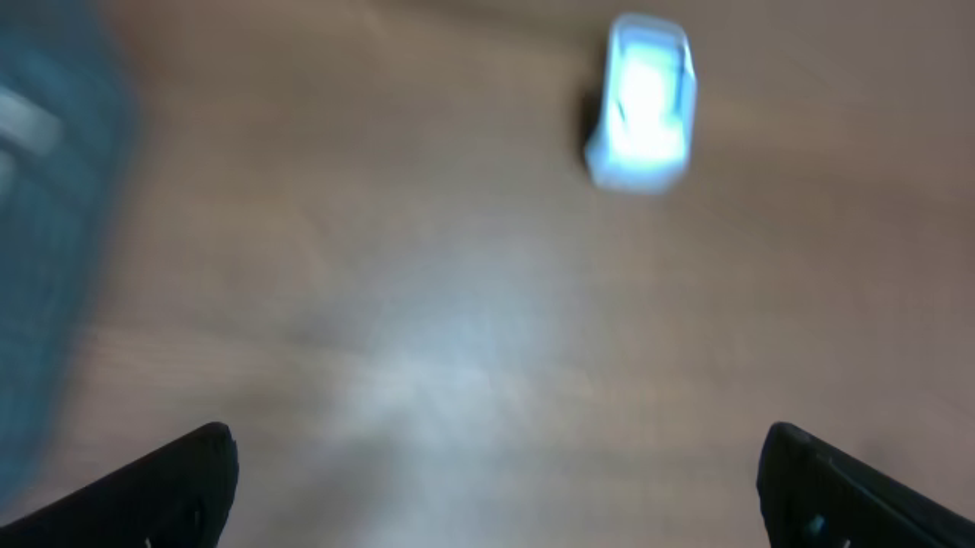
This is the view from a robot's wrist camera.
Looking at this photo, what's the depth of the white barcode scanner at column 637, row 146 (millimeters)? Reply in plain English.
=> Its depth is about 483 millimeters.
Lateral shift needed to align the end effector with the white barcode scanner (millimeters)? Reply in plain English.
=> 145 millimeters to the right, roughly.
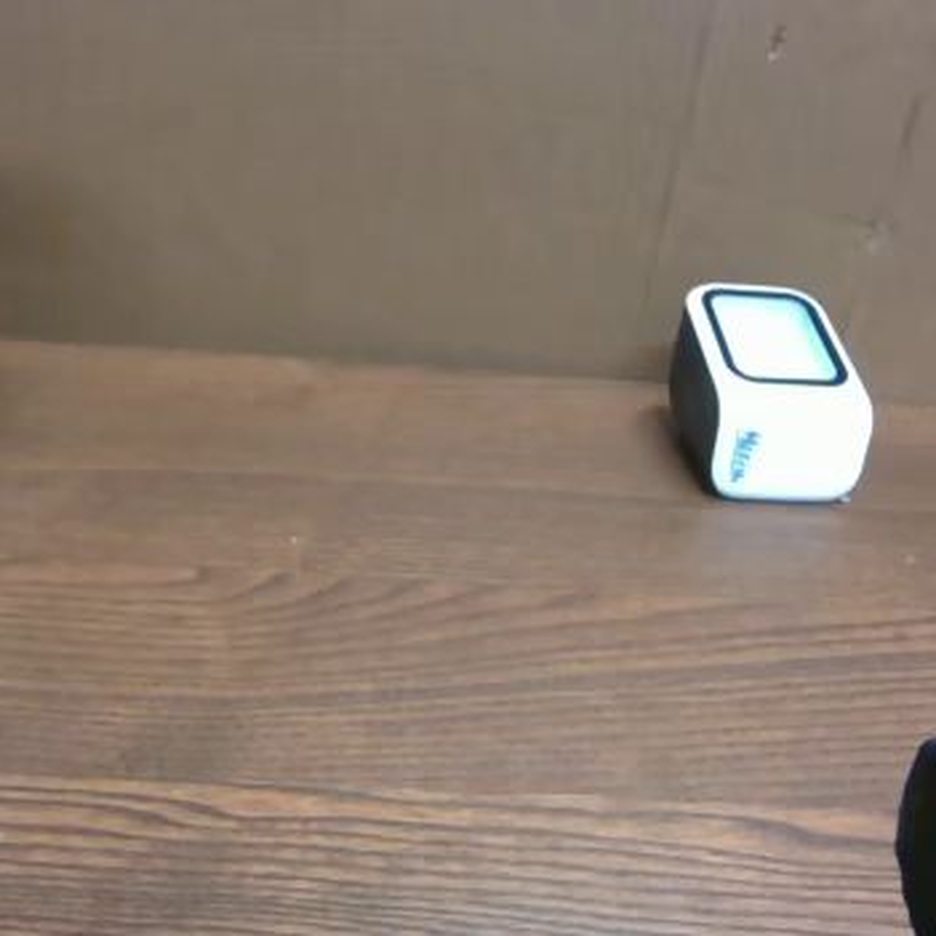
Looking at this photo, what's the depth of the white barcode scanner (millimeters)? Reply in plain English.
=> Its depth is about 471 millimeters.
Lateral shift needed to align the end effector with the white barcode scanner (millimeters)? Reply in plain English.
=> 184 millimeters to the right, roughly.
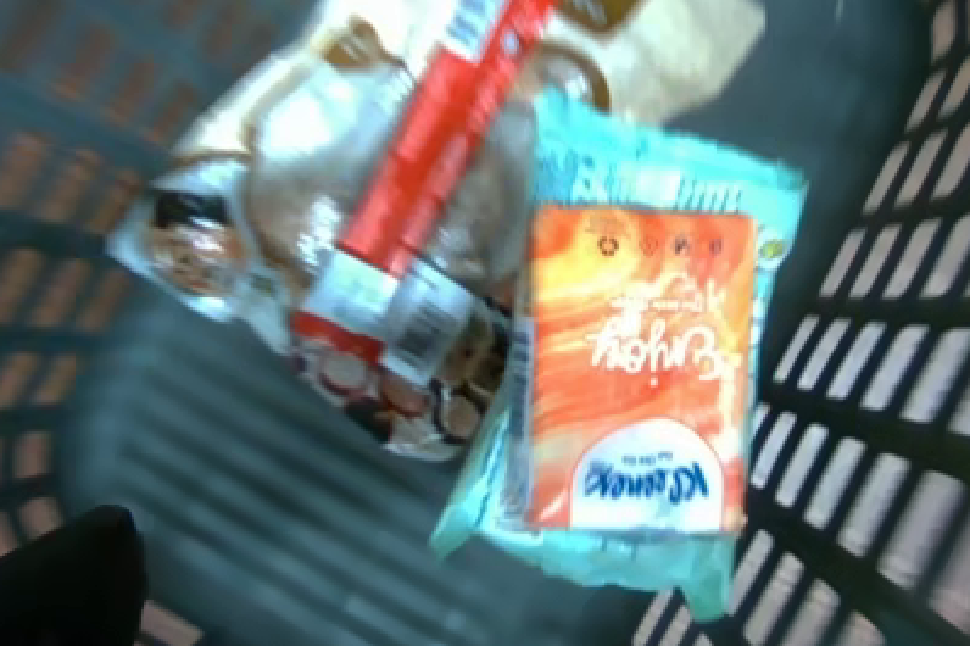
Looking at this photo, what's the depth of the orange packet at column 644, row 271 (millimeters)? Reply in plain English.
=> Its depth is about 185 millimeters.
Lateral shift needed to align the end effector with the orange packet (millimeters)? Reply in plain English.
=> 24 millimeters to the right, roughly.
